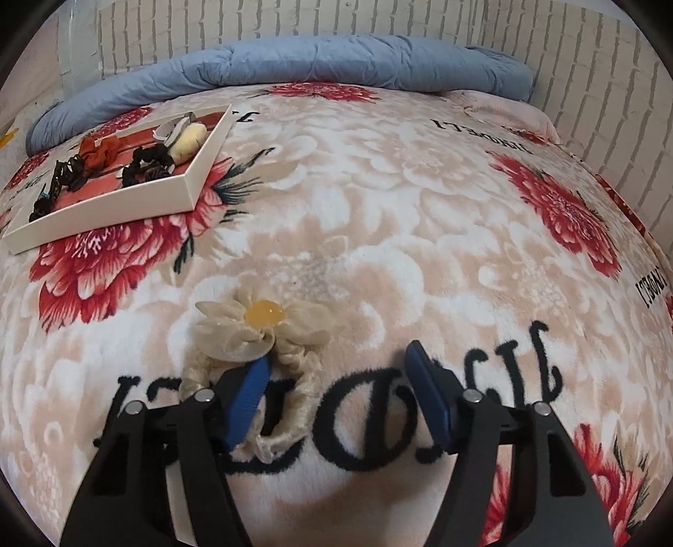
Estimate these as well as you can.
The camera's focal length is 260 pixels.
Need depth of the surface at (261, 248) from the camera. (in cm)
17 cm
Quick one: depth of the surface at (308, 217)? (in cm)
19 cm
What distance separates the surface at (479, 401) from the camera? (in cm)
7 cm
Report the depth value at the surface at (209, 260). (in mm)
159 mm
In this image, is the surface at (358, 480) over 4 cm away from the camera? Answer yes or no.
Yes
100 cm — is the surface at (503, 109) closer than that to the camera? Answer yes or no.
Yes
